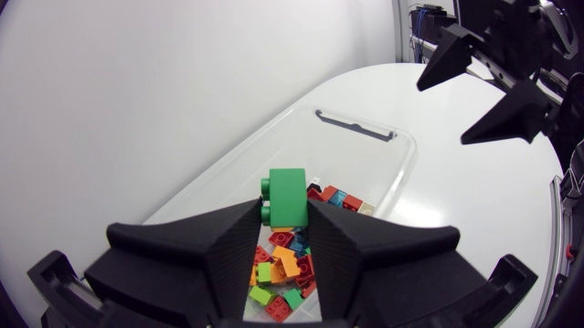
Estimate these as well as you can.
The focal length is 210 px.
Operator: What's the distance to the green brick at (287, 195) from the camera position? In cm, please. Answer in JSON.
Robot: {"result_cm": 10.4}
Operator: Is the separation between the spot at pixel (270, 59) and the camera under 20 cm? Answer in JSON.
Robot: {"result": false}
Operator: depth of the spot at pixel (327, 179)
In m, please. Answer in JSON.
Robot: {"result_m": 0.367}
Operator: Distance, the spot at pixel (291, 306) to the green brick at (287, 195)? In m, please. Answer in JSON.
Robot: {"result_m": 0.220}
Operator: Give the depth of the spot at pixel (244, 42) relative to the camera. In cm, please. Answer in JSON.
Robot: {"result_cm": 47.0}
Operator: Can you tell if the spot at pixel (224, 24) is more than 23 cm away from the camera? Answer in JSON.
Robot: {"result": true}
